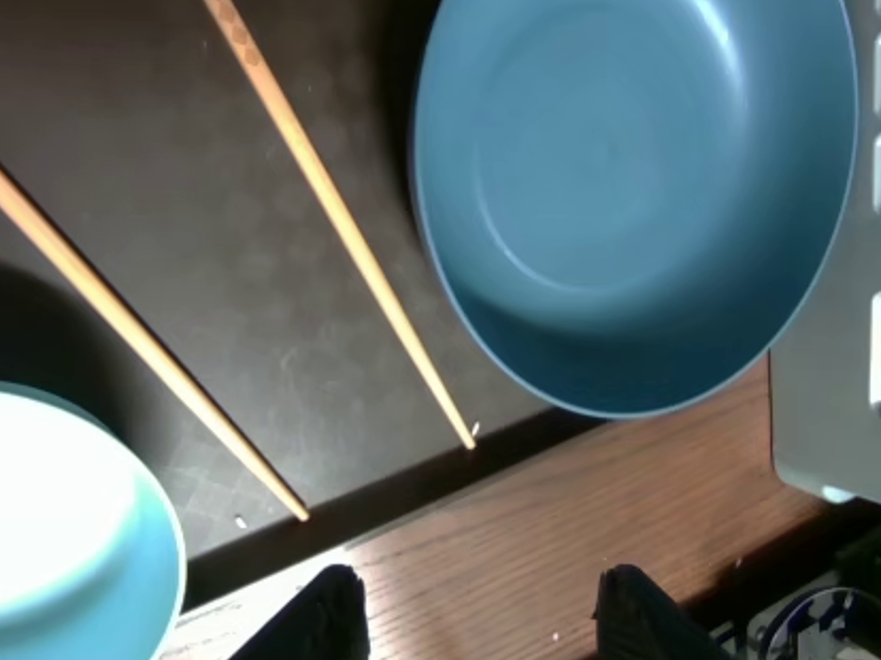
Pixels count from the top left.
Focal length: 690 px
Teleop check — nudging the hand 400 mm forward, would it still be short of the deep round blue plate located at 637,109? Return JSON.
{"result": false}
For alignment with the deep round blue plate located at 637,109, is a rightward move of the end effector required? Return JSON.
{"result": true}
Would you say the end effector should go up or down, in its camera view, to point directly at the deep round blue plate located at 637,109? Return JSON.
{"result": "up"}
